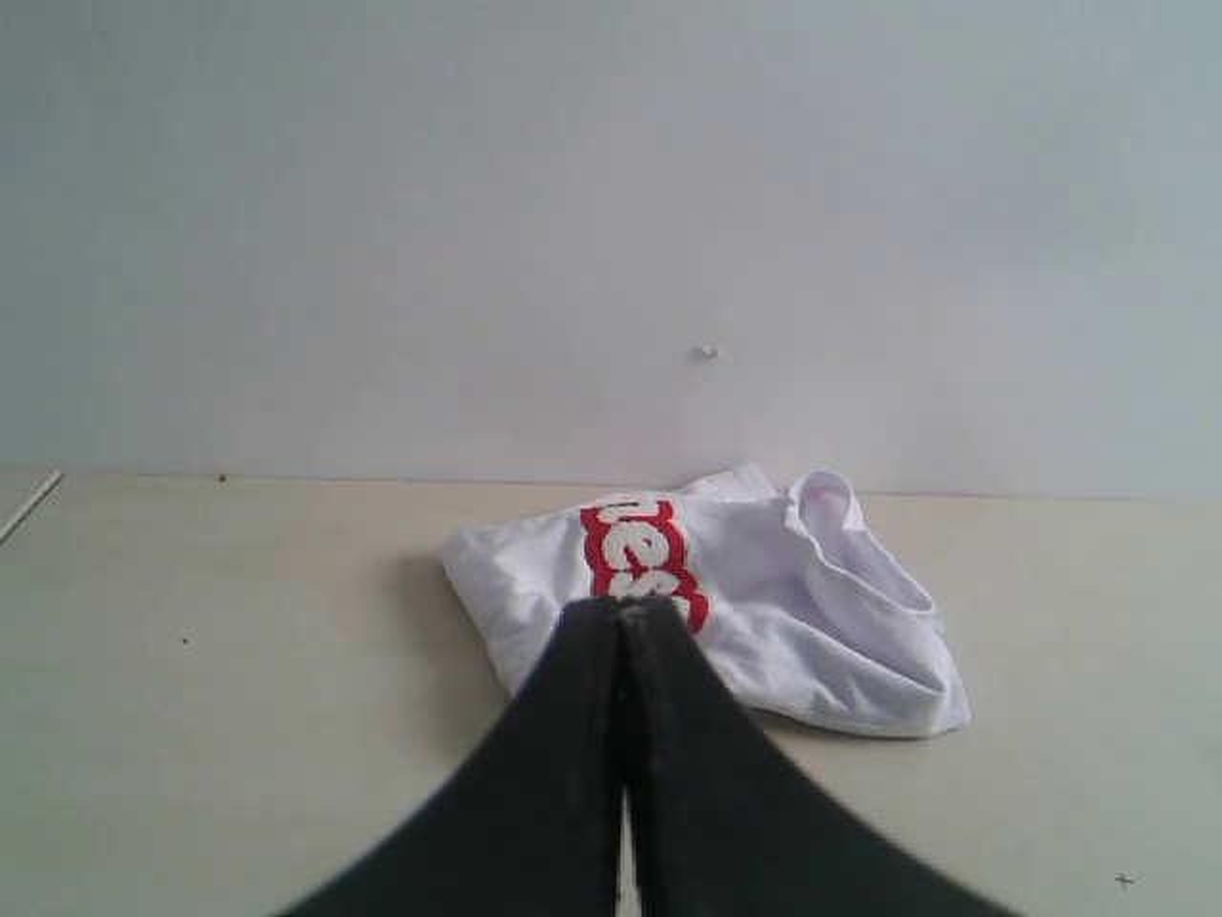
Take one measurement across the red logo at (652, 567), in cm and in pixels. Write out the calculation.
Actual span ≈ 6.4 cm
Edge pixels: (594, 579), (686, 561)
Span in pixels = √((686 − 594)² + (579 − 561)²) = 94 px
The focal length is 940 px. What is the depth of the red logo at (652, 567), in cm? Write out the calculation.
Distance = focal length × actual span / span in pixels = 940 × 6.4 / 94 = 64.0 cm
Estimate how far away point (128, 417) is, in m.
0.733
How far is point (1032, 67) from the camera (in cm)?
63.5
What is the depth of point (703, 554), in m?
0.640
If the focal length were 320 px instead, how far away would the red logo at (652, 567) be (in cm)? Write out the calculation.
Distance = focal length × actual span / span in pixels = 320 × 6.4 / 94 = 21.8 cm
